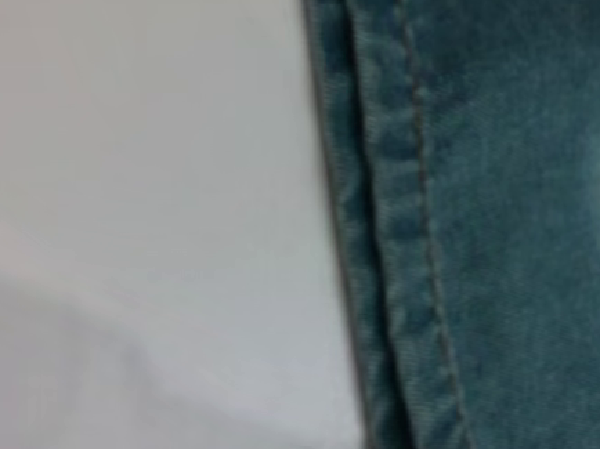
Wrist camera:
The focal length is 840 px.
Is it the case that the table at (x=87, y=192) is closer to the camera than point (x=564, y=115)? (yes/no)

Yes

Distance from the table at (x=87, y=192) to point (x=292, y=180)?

45 millimeters

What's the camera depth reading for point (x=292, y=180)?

175 millimeters

